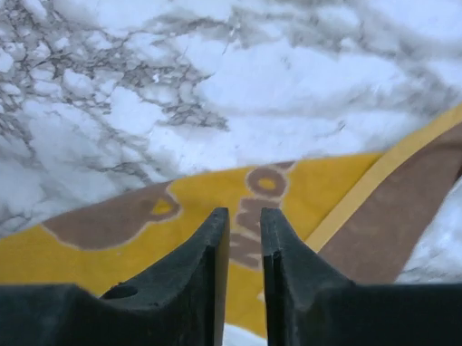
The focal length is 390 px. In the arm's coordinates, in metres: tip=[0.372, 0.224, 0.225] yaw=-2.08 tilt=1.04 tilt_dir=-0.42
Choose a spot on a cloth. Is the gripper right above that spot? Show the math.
Cloth: at (359, 202)
Spot straight below the gripper: (290, 222)
Error right in the picture ≈ 0.060 m
Error up in the picture ≈ 0.016 m
Picture right, in the arm's axes = (cos(yaw), sin(yaw)) = (cos(-2.08), sin(-2.08)) = (-0.487, -0.873)
Picture up, in the arm's axes = (-sin(yaw), cos(yaw)) = (0.873, -0.487)
Move = error right * picture right + error up * picture up = 0.060 * (-0.487, -0.873) + 0.016 * (0.873, -0.487) = (-0.015, -0.060) m
Target = tip + move = (0.372, 0.224) + (-0.015, -0.060) = (0.357, 0.164) m
Distance to move = sqrt((-0.015)^2 + (-0.060)^2) = 0.062 m
Lined up (within 0.02 m)? 0.062 >= 0.02, so no
